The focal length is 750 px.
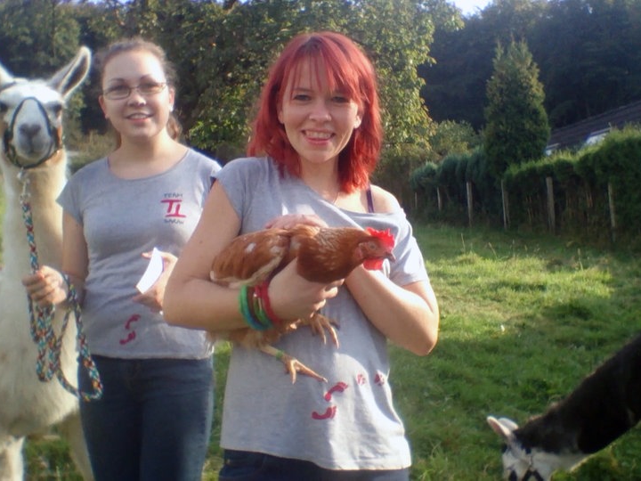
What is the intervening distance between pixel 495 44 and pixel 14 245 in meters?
50.1

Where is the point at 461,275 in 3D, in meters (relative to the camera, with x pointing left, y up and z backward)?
(-1.85, -0.46, -9.97)

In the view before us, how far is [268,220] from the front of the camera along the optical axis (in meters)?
1.69

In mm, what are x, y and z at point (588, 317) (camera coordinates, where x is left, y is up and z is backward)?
(-2739, -789, -7812)

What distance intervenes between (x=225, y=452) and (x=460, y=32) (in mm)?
52899

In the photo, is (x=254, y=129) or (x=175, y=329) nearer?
(x=254, y=129)

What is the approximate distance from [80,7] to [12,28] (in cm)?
958

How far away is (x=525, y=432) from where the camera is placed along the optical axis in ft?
15.5

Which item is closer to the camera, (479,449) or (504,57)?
(479,449)

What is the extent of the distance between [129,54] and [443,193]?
20744 mm

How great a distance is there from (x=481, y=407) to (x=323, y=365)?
4289 millimetres

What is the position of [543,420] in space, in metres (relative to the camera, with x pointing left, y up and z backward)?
(-1.43, -1.16, -4.88)

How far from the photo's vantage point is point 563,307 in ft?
26.4

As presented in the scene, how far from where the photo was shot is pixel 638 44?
1782 inches

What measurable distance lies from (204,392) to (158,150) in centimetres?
85

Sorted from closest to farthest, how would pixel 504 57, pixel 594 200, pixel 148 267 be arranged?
1. pixel 148 267
2. pixel 594 200
3. pixel 504 57

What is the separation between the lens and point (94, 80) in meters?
3.35

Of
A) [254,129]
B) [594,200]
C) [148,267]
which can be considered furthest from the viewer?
[594,200]

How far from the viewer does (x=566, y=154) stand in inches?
656

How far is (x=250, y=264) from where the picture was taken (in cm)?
162

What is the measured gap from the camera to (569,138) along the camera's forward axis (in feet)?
110

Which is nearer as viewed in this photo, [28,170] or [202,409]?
[202,409]

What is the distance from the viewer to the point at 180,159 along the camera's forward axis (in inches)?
103
